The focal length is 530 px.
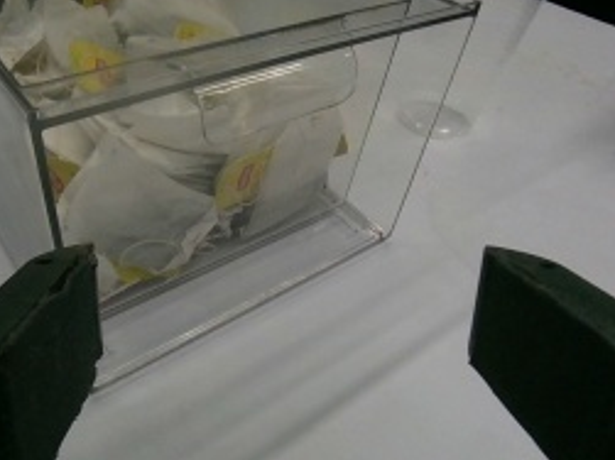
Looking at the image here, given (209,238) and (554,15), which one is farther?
(554,15)

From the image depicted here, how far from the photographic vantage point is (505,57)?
1.038 ft

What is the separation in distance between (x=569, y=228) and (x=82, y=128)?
0.858ft

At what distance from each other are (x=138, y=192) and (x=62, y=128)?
0.055 m

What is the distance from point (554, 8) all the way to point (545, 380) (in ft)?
1.900

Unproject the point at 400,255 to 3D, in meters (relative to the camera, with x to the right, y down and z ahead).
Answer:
(0.043, 0.012, 0.262)

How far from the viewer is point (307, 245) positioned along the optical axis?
0.255m

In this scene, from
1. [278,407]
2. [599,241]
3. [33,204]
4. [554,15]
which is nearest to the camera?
[33,204]

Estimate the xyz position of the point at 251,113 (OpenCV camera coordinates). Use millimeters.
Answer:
(-19, -39, 179)

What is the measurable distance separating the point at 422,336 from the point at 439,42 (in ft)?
0.376

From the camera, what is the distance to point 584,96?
1.396 ft

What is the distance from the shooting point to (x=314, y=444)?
7.22 inches

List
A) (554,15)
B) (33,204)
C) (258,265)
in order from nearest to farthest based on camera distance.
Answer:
(33,204) < (258,265) < (554,15)

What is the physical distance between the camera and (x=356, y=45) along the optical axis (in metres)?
0.174

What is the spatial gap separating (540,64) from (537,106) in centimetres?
7.4

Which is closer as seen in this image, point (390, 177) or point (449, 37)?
point (449, 37)

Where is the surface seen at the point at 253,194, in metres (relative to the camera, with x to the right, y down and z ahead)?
(-0.022, -0.014, 0.216)

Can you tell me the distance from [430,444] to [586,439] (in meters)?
0.126

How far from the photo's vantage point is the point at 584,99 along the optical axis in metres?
0.423

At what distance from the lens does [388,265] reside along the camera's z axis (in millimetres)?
256

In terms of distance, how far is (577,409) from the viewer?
7.7 cm

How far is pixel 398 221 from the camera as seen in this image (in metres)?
0.281

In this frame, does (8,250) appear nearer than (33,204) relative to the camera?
No
